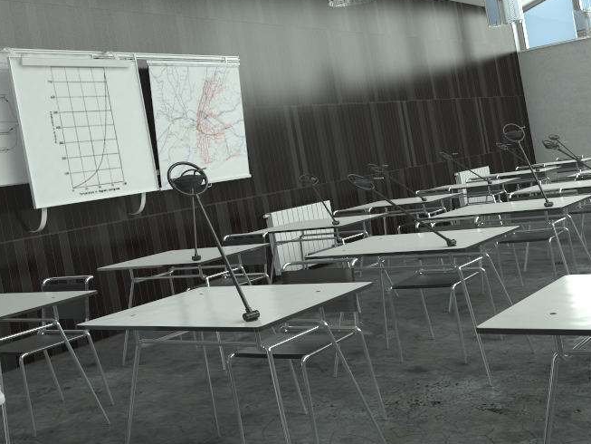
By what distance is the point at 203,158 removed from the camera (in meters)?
7.20

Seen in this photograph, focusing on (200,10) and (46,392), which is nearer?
(46,392)

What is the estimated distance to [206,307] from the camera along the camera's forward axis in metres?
2.99

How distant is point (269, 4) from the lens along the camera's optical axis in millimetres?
8387

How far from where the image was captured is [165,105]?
6.81 metres

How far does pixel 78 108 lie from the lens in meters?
5.96

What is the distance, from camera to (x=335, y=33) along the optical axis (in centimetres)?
935

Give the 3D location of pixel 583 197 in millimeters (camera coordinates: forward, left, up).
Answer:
(5281, -1883, 165)

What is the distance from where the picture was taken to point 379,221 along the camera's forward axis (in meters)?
9.69

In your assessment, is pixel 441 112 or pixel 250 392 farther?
pixel 441 112

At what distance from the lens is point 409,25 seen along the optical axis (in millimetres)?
10871

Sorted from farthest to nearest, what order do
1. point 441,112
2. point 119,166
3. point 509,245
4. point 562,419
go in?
1. point 441,112
2. point 509,245
3. point 119,166
4. point 562,419

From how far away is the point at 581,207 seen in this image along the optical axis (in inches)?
275

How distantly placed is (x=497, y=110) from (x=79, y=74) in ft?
28.0

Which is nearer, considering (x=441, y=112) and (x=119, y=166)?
(x=119, y=166)

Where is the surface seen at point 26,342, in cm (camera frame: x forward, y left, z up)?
(423, 141, -63)

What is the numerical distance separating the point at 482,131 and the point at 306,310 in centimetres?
1028

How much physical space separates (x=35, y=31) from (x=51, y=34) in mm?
137

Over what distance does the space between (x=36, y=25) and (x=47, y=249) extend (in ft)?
5.58

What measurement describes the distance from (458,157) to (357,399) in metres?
8.24

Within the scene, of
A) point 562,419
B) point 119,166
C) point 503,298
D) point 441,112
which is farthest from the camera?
point 441,112

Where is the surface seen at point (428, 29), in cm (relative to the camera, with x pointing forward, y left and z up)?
(1132, -189, 274)

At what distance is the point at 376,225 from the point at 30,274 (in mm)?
4805
